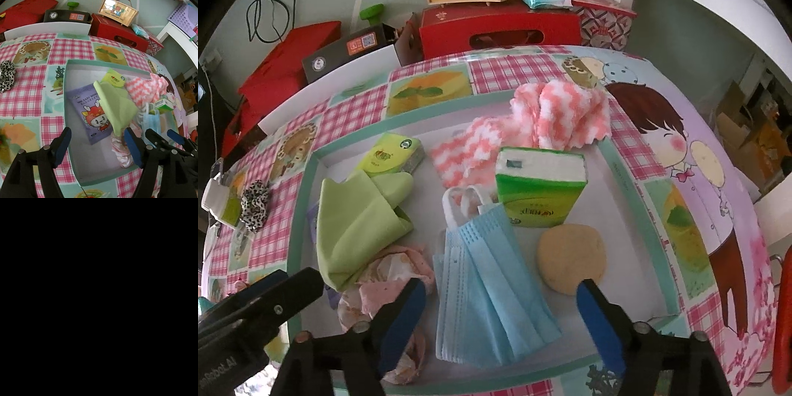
distance from camera to pixel column 124, row 183? Answer in metres. 0.127
If I'm looking through this camera, how far away is the green cloth at pixel column 116, row 106? Answer in metres. 0.149
distance from camera to pixel column 148, row 67? Answer in metres. 0.339
Length of the straight line joining the purple baby wipes pack at pixel column 88, row 109 and pixel column 126, row 125? Answer in metres. 0.067
Please determine whether the purple baby wipes pack at pixel column 88, row 109 is closer to the camera than pixel column 129, row 91. yep
